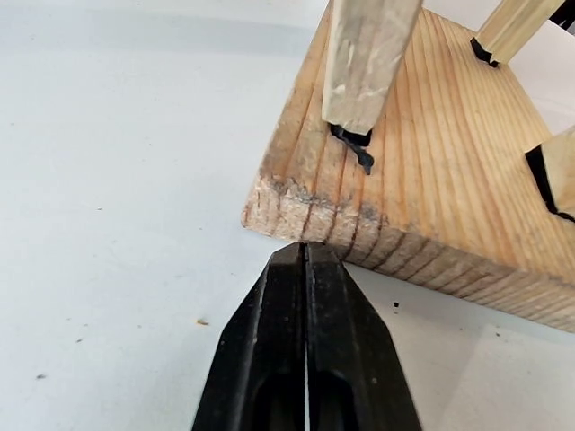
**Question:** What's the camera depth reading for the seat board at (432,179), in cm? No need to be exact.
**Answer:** The camera is 10 cm from the seat board at (432,179).

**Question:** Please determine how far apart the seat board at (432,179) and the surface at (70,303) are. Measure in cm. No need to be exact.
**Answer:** My estimate is 13 cm.

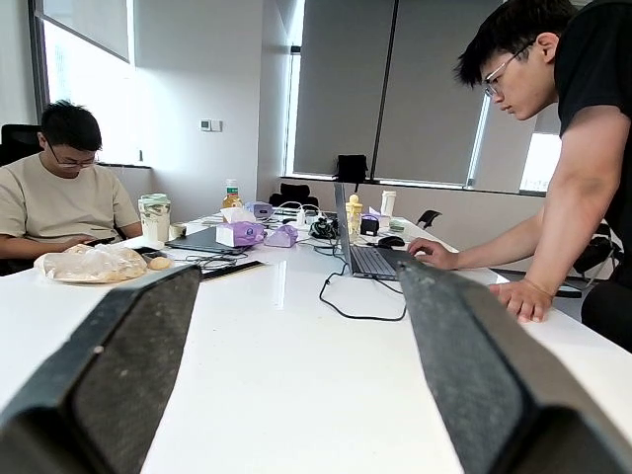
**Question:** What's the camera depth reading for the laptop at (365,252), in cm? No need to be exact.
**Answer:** The camera is 97 cm from the laptop at (365,252).

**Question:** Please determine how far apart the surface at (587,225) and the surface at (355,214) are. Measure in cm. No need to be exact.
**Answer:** My estimate is 68 cm.

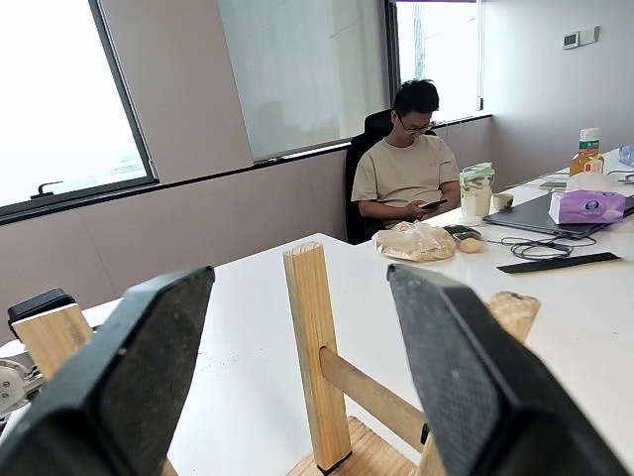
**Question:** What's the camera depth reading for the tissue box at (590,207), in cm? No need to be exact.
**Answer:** The camera is 66 cm from the tissue box at (590,207).

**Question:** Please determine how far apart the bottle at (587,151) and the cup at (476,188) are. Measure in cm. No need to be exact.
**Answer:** My estimate is 26 cm.

